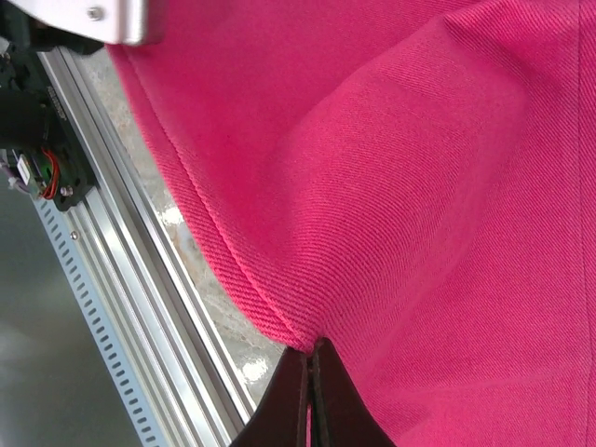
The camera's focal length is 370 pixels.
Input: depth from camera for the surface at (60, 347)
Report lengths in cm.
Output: The z-distance from the camera to the surface at (60, 347) is 45.2 centimetres.
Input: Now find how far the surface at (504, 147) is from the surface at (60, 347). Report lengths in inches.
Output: The surface at (504, 147) lies at a distance from the surface at (60, 347) of about 20.5 inches.
